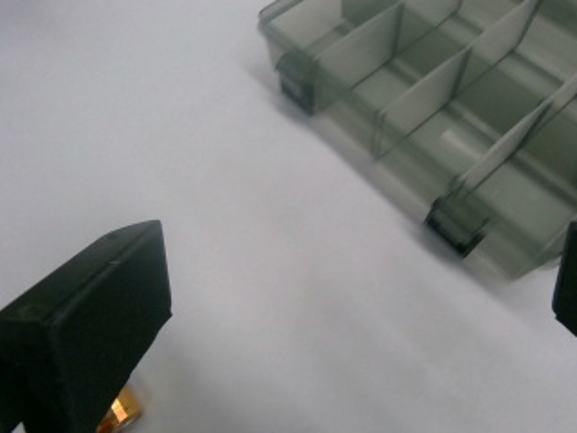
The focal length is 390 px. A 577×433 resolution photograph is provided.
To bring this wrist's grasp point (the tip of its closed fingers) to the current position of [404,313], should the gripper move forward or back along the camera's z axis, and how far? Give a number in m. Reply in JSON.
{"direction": "forward", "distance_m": 0.073}

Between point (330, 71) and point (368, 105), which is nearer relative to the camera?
point (368, 105)

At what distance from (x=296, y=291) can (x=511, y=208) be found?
0.120 m

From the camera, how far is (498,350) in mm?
171

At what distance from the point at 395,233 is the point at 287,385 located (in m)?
0.091

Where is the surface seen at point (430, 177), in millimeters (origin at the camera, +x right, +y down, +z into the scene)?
(66, -18, 176)

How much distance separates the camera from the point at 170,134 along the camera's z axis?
0.246m

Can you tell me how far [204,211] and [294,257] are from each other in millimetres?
57

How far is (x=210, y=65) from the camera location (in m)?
0.265

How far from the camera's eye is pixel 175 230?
0.718ft

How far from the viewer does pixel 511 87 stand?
0.185m

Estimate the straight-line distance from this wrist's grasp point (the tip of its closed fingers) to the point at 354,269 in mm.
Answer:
89

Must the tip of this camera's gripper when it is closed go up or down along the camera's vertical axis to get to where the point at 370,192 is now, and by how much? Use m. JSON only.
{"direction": "up", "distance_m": 0.020}

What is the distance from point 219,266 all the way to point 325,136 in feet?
0.316

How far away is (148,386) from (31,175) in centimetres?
14.8

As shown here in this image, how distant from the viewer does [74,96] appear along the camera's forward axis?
10.56 inches

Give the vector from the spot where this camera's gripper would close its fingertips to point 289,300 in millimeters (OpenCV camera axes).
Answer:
(-18, 35, 83)

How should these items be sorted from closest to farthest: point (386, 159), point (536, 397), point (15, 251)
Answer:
point (536, 397) < point (386, 159) < point (15, 251)

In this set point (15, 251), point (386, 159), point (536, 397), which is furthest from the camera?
point (15, 251)

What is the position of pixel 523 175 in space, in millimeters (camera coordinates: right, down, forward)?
(128, -22, 203)

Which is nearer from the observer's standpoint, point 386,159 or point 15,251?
point 386,159

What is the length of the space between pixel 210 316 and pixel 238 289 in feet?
0.062

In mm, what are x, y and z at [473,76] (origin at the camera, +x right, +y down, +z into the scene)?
(100, -75, 202)

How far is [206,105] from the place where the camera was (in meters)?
0.252

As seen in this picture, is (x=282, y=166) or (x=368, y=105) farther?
(x=282, y=166)

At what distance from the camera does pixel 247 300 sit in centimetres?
19.8

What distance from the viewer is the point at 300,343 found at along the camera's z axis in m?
0.185
